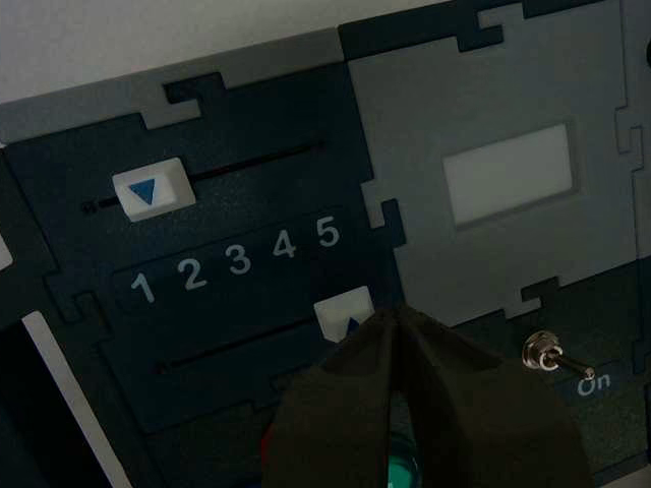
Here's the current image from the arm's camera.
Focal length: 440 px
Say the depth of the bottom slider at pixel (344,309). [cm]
Estimated at 14.3 centimeters.
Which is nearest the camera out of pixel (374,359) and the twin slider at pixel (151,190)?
The nearer one is pixel (374,359).
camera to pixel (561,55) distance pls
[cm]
Somewhere near 14.4 centimeters.
